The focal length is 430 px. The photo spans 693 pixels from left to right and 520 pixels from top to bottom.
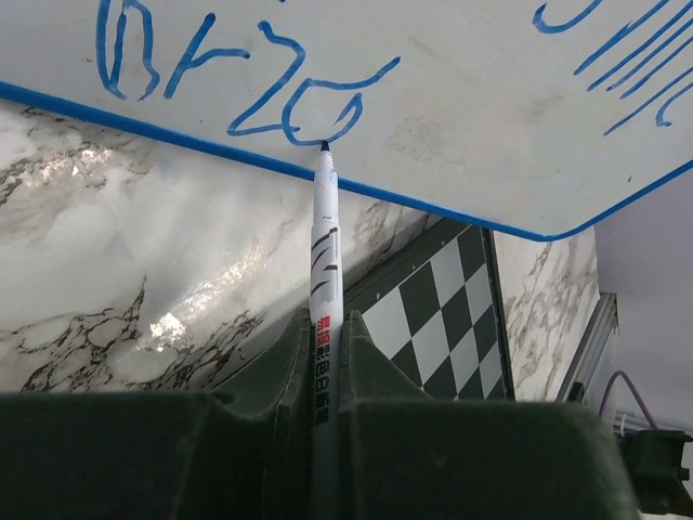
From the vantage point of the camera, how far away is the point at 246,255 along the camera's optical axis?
190 millimetres

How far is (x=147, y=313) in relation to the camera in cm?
16.0

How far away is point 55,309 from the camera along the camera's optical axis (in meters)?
0.138

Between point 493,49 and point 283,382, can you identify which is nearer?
point 283,382

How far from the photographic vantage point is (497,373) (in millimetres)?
352

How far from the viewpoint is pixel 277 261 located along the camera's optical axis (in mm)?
204

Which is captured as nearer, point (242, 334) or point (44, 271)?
point (44, 271)

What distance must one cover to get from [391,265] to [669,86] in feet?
0.470

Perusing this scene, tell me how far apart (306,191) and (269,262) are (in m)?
0.042

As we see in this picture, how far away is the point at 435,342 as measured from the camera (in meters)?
0.275

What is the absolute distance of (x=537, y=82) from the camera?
127 millimetres

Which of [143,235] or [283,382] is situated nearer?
[283,382]

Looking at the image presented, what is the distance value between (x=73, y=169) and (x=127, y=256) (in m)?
0.033

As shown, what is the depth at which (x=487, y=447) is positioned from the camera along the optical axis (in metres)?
0.032

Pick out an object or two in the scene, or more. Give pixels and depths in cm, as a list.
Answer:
- white marker [326, 272]: 13.2 cm

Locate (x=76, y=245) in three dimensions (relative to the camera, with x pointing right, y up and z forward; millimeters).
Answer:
(-92, 7, 141)

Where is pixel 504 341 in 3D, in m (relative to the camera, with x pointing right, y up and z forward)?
(0.131, -0.065, 0.358)

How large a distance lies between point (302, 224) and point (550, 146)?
11.6 cm
